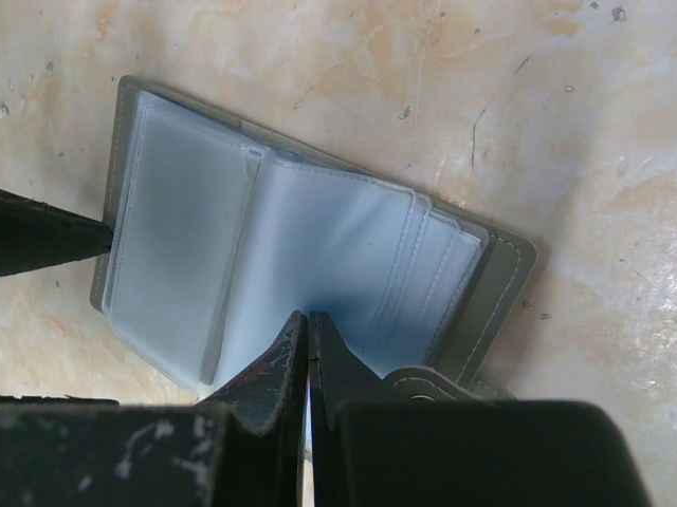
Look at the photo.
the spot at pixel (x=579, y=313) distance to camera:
122 millimetres.
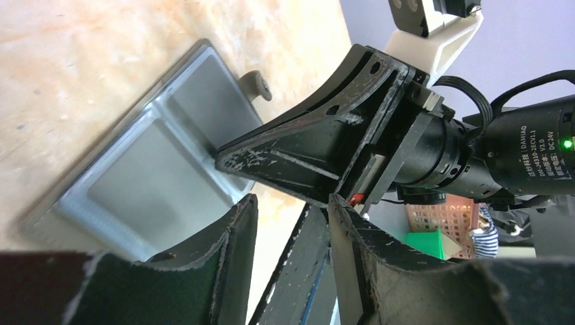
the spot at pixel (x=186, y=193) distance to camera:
177 millimetres.
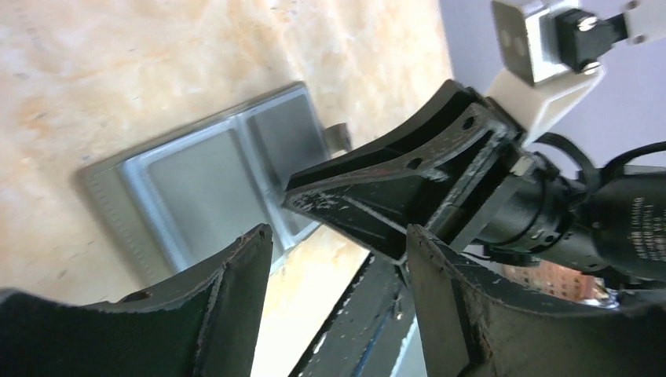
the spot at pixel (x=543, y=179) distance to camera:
200 millimetres.
